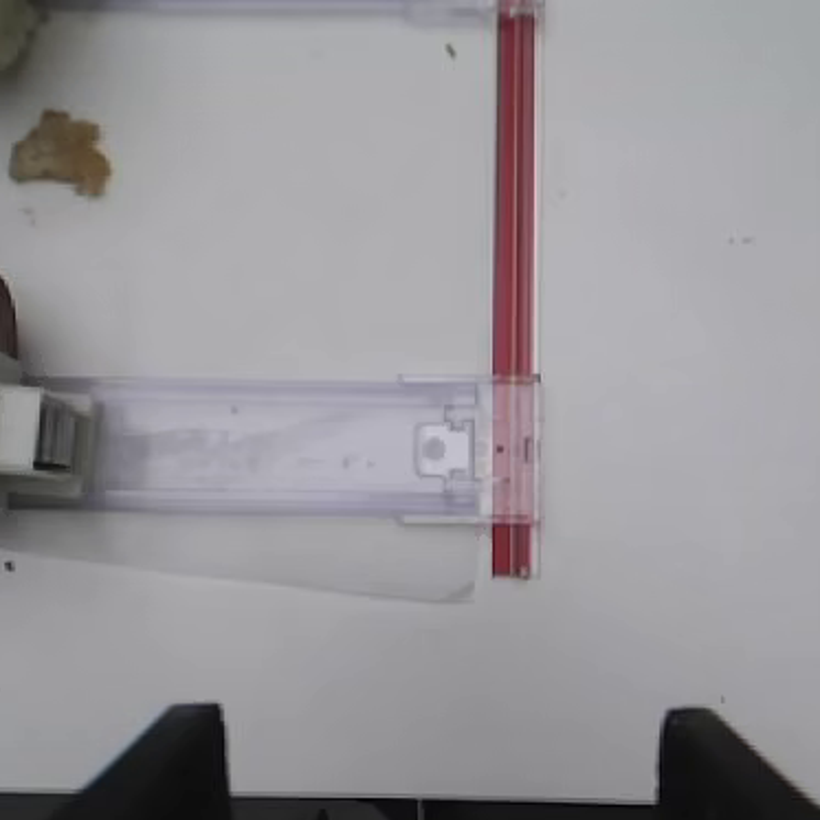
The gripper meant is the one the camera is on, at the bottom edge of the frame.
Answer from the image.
Prompt: left/right distance from the fingertips to the crumb located at (60, 152)
Answer in m.
Response: 0.099 m to the left.

